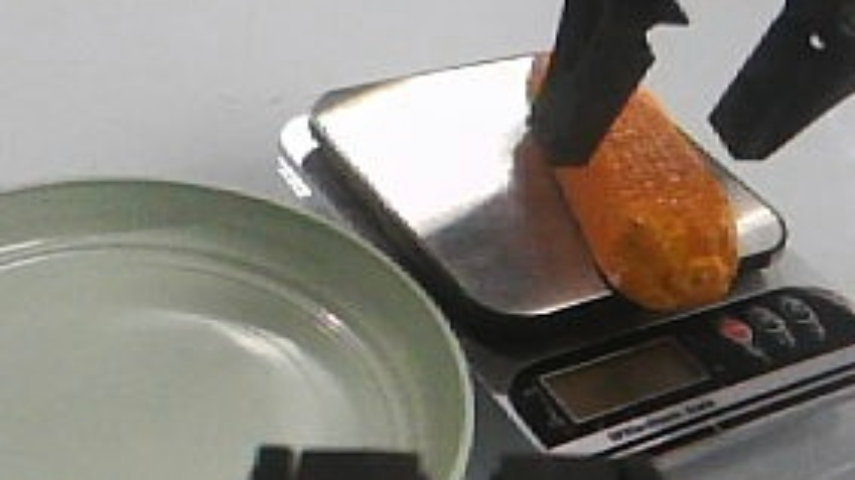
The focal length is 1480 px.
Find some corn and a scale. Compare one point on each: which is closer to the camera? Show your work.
Corn: pixel (651, 209), depth ≈ 46.0 cm
Scale: pixel (421, 158), depth ≈ 52.8 cm
Compare the depths: 46.0 < 52.8
Answer: corn
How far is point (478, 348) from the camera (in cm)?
47.0
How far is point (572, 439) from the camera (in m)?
0.444
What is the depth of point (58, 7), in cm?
65.4
